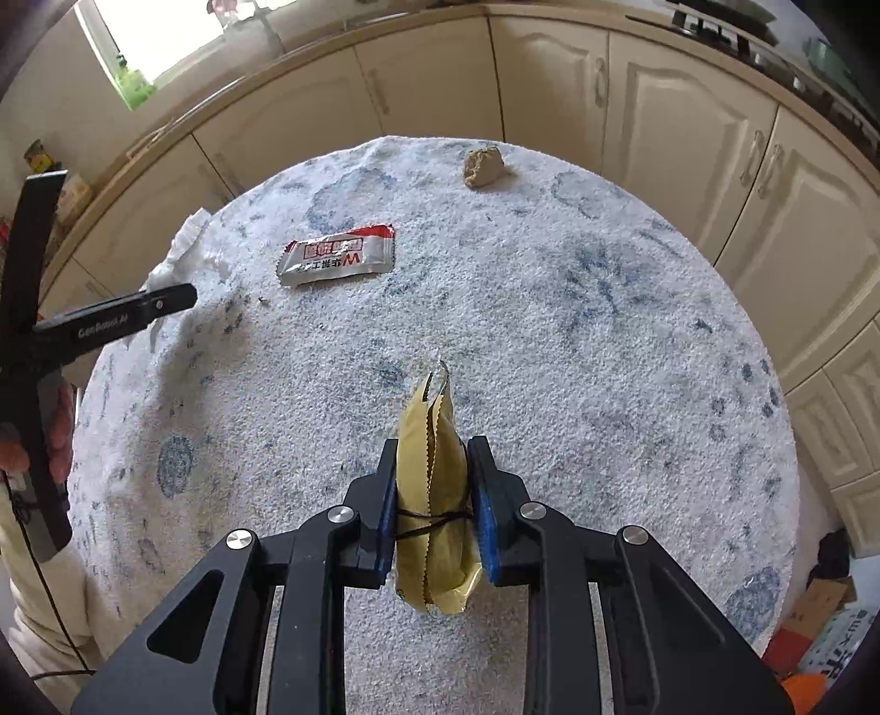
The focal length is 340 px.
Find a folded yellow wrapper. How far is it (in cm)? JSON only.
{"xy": [429, 473], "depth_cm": 9.1}
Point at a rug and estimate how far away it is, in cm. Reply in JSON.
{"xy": [605, 358], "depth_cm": 12.9}
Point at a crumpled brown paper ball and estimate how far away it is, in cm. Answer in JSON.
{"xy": [483, 166], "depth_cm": 18.9}
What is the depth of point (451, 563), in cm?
8.4
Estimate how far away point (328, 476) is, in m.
0.130
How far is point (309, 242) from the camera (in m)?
0.189
